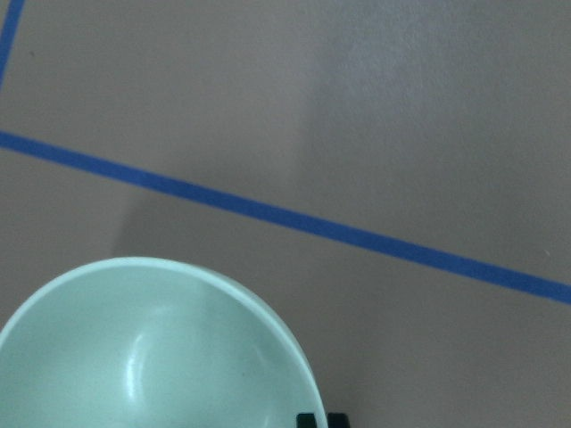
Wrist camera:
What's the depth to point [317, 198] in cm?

24.1 cm.

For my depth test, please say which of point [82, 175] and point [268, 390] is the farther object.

Point [82, 175].

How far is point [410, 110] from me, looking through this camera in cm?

23.8 cm.

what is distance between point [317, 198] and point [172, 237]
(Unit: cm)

9.0 cm.

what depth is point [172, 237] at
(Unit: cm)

24.7 cm.

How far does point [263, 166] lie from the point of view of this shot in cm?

24.4 cm.

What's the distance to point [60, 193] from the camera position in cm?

25.5 cm.

